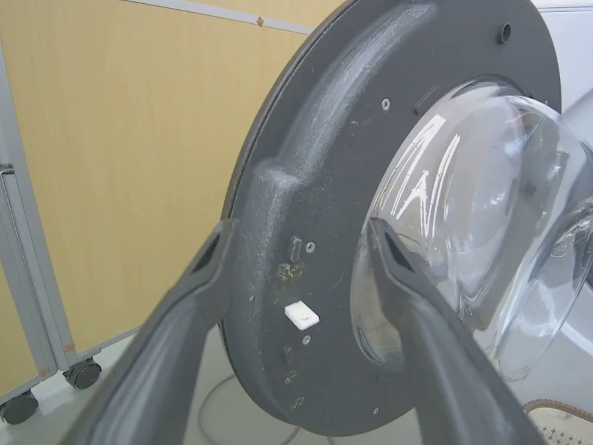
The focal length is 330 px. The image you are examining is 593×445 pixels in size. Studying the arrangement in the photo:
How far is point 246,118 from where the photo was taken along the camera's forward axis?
0.831 metres

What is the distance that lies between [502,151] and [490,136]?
1.8 cm

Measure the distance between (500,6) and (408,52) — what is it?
0.362ft

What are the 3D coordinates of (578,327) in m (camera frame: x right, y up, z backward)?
(0.461, -0.173, -0.501)

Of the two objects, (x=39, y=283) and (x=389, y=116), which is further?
(x=39, y=283)

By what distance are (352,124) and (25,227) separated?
622 mm

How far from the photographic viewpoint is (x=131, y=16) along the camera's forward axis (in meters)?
0.574

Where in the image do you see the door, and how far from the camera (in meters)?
(313, 198), 0.199 meters

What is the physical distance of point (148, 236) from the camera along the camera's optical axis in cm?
75.0

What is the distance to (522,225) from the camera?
0.885 feet

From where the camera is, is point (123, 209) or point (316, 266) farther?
point (123, 209)

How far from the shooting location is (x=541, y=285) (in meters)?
0.295

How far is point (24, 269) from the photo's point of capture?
1.916ft

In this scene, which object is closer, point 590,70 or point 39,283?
point 590,70

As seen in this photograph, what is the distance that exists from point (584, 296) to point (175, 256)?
2.700 ft

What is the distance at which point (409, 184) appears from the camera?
23.1 cm

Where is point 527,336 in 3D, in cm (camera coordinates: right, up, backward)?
(22.5, -11.2, -30.6)

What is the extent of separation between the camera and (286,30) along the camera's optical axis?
83.0 centimetres
